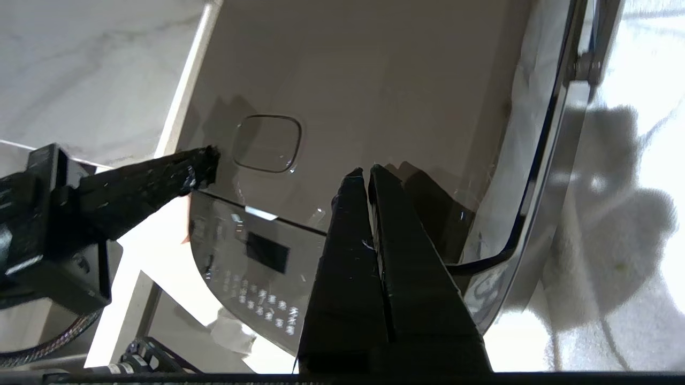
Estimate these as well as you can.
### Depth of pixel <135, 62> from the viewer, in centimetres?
Maybe 66.4 cm.

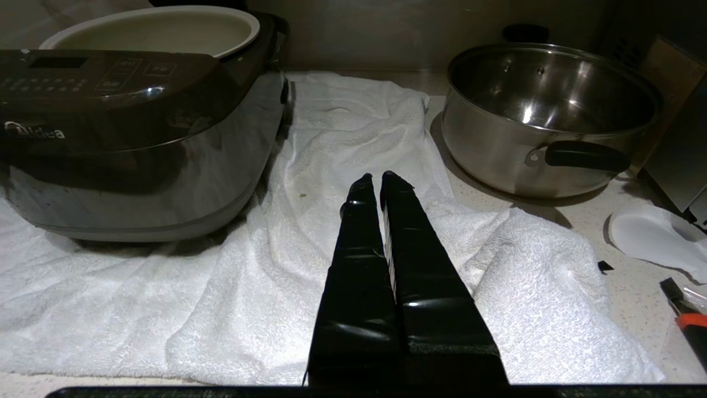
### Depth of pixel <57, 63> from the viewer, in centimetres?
Maybe 27.8 cm.

